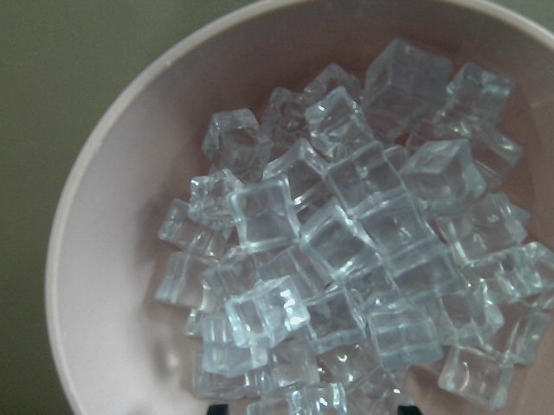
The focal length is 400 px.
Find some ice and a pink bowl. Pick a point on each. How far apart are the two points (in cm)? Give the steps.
Ice: at (262, 209), depth ≈ 15.4 cm
Pink bowl: at (122, 350), depth ≈ 15.9 cm
Offset across the image ≈ 7.9 cm
Depth offset = 15.9 − 15.4 = 0.5 cm
Straight-line distance = √(offset across the image² + depth offset²) = √(7.9² + 0.5²) = 7.9 cm
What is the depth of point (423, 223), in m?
0.16
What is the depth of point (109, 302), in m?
0.15
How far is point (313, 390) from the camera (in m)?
0.17
